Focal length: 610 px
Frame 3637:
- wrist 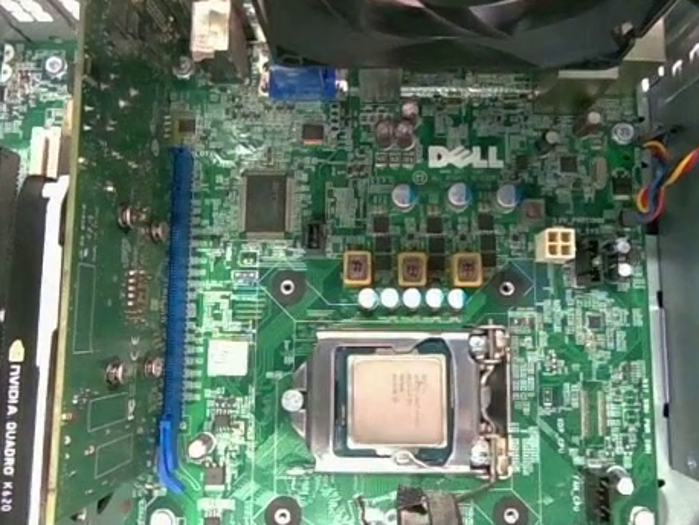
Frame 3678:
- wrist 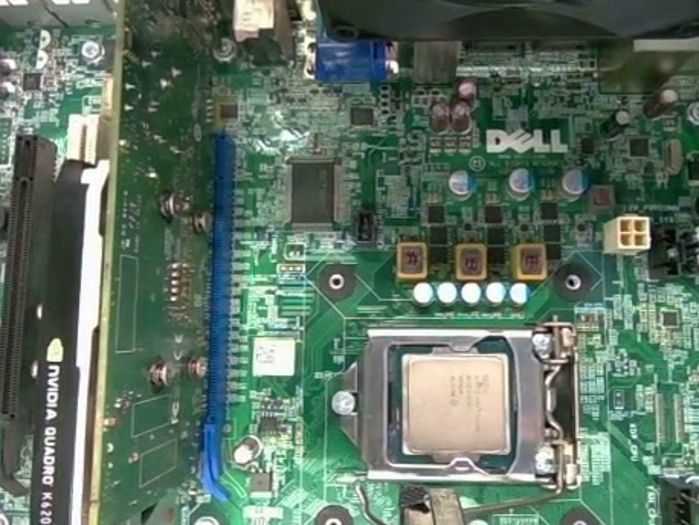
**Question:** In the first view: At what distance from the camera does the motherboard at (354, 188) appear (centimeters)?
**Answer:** 21.1

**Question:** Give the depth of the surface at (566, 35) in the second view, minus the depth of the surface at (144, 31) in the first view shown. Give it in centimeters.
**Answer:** -3.3

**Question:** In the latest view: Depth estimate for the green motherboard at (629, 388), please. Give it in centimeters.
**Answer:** 18.3

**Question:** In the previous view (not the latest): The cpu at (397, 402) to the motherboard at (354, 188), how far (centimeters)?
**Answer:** 7.4

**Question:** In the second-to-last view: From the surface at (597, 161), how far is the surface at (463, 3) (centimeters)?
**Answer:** 10.1

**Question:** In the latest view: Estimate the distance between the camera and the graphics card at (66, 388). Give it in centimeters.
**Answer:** 12.5

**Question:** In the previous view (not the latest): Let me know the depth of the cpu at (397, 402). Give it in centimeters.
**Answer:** 19.7

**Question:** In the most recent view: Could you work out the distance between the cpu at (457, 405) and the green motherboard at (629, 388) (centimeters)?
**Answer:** 5.5

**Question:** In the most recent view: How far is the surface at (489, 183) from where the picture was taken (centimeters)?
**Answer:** 19.4

